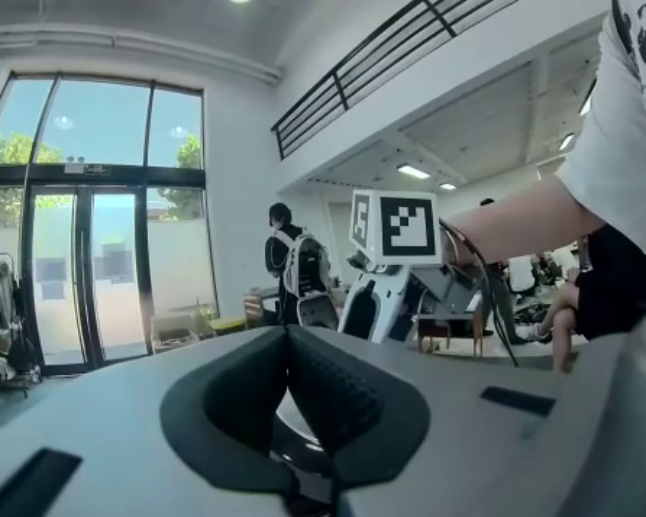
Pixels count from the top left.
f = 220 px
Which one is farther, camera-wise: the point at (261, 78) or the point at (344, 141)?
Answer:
point at (261, 78)
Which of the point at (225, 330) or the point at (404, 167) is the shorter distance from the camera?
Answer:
point at (225, 330)
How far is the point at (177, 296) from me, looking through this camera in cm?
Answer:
289
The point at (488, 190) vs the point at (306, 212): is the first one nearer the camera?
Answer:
No
